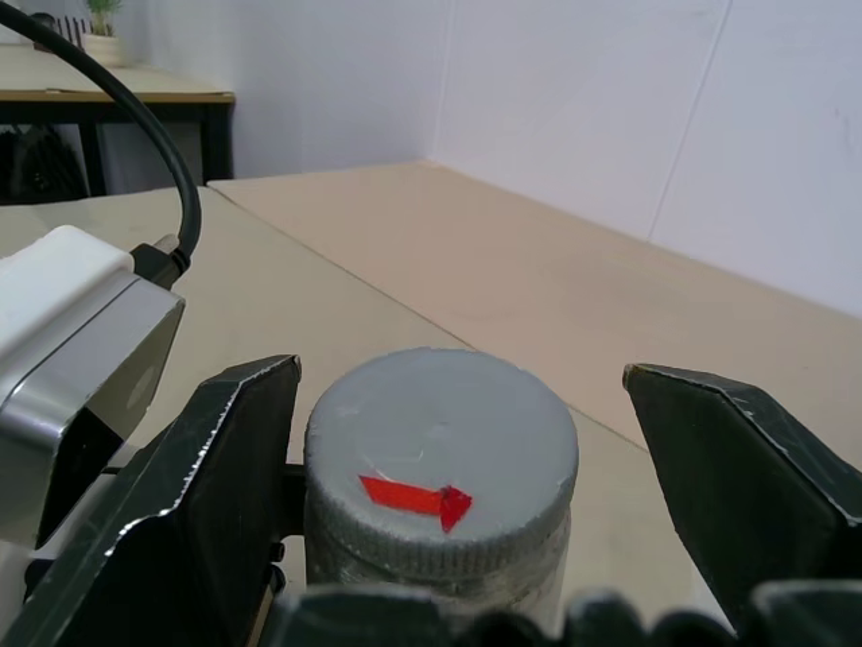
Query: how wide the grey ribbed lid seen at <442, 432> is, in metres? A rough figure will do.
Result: 0.04 metres wide.
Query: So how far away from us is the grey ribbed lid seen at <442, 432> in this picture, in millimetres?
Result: Maybe 82 millimetres.
